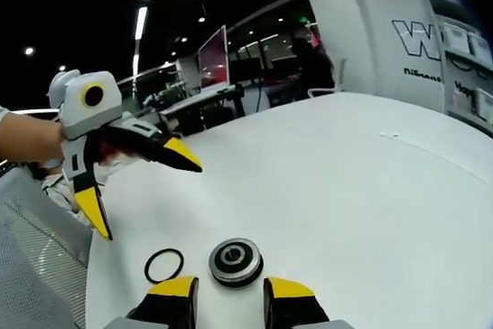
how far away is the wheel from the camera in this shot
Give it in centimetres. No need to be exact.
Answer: The camera is separated from the wheel by 14 centimeters.
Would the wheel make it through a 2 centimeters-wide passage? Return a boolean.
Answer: False
